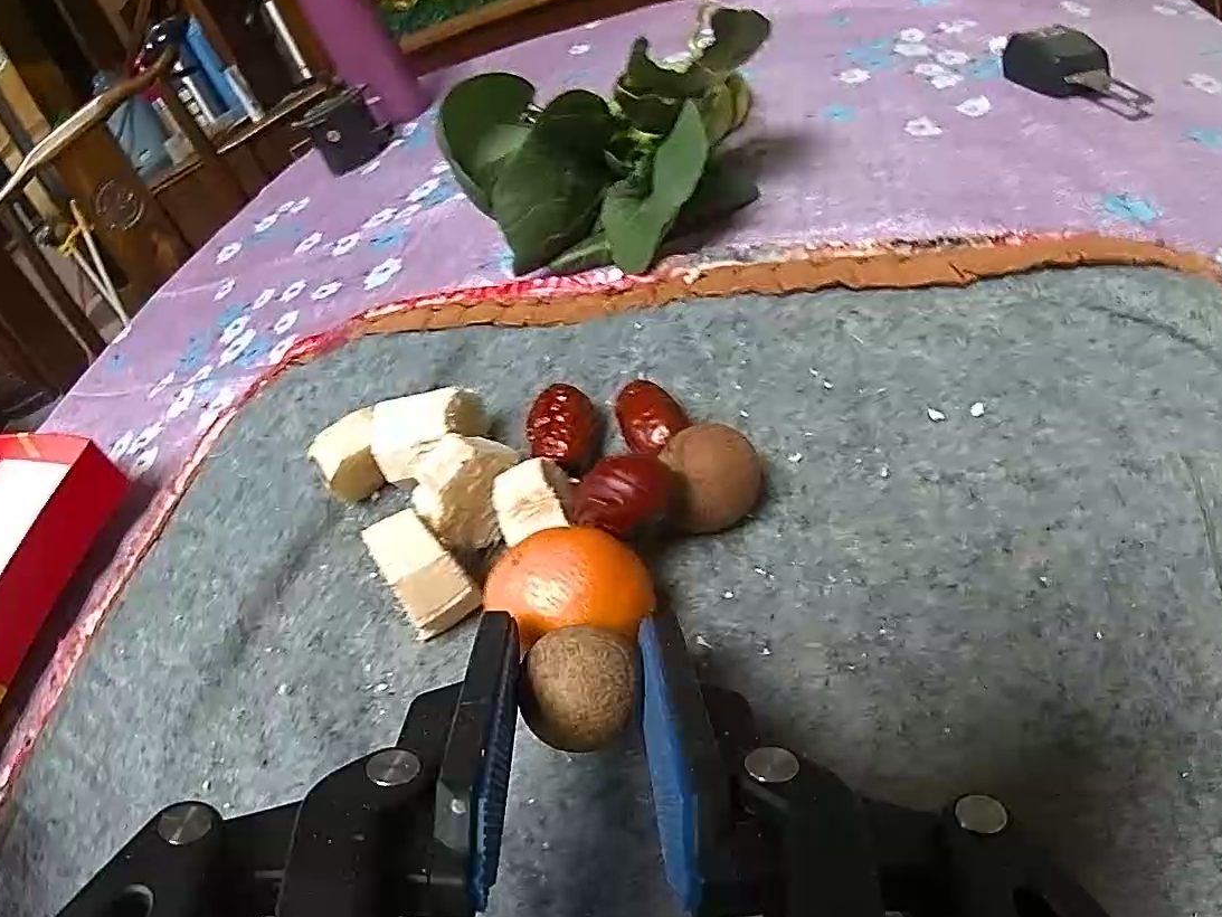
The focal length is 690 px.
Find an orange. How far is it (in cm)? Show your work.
Position in the image: (561, 576)
Endpoints: (483, 593), (651, 581)
Size in pixels = sqrt((651 - 483)^2 + (593 - 581)^2) = 168 px
Actual size: about 3.3 cm
Depth = focal length * actual size / size in pixels = 690 * 3.3 / 168 = 13.6 cm
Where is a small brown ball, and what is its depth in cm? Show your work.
Position in the image: (717, 465)
Endpoints: (701, 424), (728, 526)
Size in pixels = sqrt((728 - 701)^2 + (526 - 424)^2) = 106 px
Actual size: about 2.4 cm
Depth = focal length * actual size / size in pixels = 690 * 2.4 / 106 = 15.6 cm
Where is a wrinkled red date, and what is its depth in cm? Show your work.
Position in the image: (561, 419)
Endpoints: (530, 410), (599, 442)
Size in pixels = sqrt((599 - 530)^2 + (442 - 410)^2) = 76 px
Actual size: about 2.1 cm
Depth = focal length * actual size / size in pixels = 690 * 2.1 / 76 = 19.1 cm
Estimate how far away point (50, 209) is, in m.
1.76
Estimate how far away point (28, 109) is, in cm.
144.4
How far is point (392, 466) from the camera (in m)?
0.19
